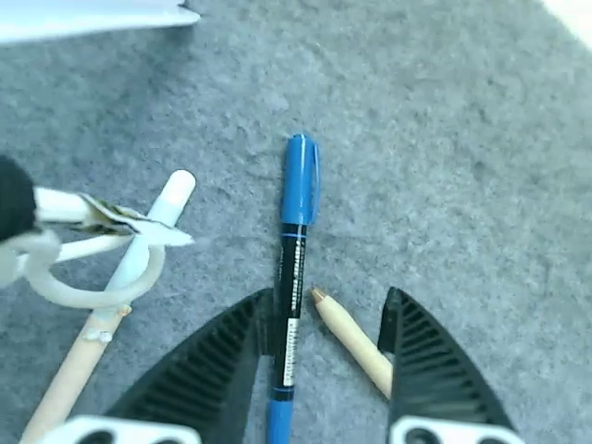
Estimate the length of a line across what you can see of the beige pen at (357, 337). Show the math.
Actual span ≈ 1.0 cm
Opposite edges: (346, 347), (364, 332)
Span in pixels = √((364 - 346)² + (347 - 332)²) = 23 px
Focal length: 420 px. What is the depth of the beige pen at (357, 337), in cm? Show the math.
Distance = focal length · actual span / span in pixels = 420 · 1.0 / 23 = 18.3 cm
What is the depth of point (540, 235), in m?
0.20
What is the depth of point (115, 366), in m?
0.18
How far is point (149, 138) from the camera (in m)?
0.19
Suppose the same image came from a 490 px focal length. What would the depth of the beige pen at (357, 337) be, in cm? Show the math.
Distance = focal length · actual span / span in pixels = 490 · 1.0 / 23 = 21.3 cm
